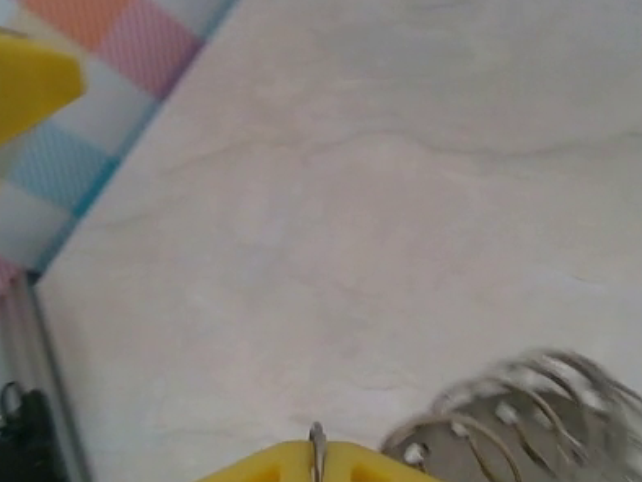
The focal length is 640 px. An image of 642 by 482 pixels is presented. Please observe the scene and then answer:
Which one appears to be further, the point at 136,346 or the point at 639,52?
the point at 136,346

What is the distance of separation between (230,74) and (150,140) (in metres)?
0.12

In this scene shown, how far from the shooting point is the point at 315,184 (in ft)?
1.53

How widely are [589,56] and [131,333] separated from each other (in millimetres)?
408

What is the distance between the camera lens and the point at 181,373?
47.6cm

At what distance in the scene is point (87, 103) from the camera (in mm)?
717

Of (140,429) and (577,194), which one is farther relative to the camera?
(140,429)

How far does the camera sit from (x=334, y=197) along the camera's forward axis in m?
0.45

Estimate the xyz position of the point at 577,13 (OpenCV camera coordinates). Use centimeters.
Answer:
(15.1, -13.4, 37.7)

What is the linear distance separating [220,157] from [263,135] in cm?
5.4

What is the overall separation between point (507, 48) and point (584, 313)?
0.19m

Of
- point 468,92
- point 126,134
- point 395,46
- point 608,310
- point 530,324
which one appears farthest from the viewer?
point 126,134

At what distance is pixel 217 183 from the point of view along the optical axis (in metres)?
0.56

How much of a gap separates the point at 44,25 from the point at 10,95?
459mm

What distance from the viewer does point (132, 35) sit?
2.321 feet

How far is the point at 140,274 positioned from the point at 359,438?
0.986ft

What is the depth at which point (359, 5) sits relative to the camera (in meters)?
0.53

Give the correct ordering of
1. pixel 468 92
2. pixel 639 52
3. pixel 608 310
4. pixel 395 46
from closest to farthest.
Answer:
pixel 608 310, pixel 639 52, pixel 468 92, pixel 395 46

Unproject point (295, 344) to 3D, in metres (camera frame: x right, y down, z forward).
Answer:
(-0.016, 0.066, 0.412)

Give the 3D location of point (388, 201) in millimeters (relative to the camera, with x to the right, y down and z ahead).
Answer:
(43, -26, 413)

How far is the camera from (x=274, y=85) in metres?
0.56

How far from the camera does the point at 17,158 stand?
70.7 centimetres

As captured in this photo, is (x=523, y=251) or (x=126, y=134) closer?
(x=523, y=251)
